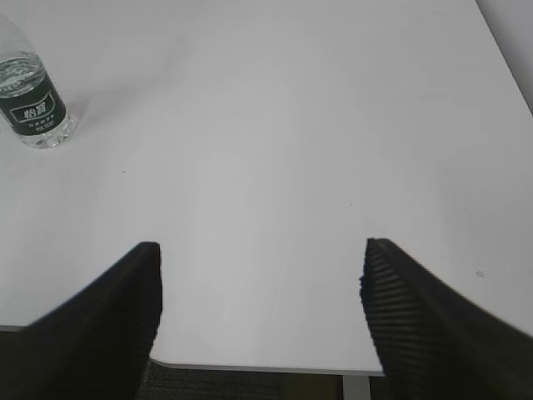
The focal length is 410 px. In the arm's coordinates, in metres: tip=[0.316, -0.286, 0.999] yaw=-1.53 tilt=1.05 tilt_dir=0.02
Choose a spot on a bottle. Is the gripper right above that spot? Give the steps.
Bottle: at (31, 96)
Spot straight below the gripper: below the image
Gap right in the image ≈ -0.203 m
Gap up in the image ≈ 0.241 m
Image right, in the arm's axes = (cos(yaw), sin(yaw)) = (cos(-1.53), sin(-1.53)) = (0.041, -0.999)
Image up, in the arm's axes = (-sin(yaw), cos(yaw)) = (0.999, 0.041)
Move = gap right × image right + gap up × image up = -0.203 × (0.041, -0.999) + 0.241 × (0.999, 0.041) = (0.232, 0.213) m
Goal = tip + move = (0.316, -0.286) + (0.232, 0.213) = (0.548, -0.073) m
Length of the move = √(0.232² + 0.213²) = 0.315 m
Lined up (within 0.02 m)? 0.315 ≥ 0.02, so no
